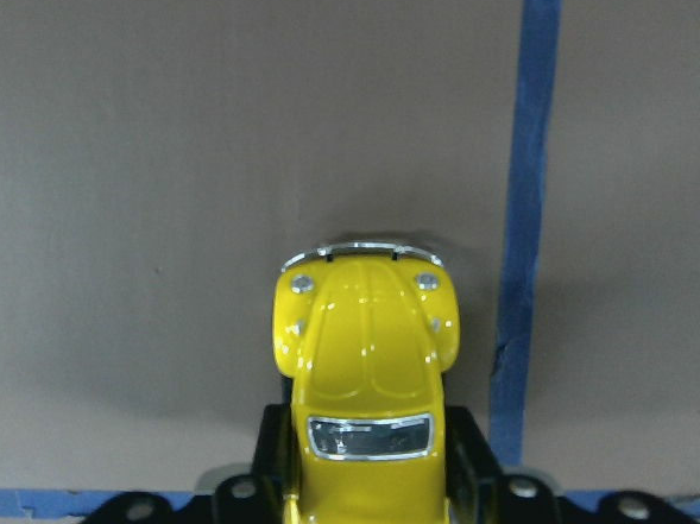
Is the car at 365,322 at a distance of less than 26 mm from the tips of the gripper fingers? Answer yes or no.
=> no
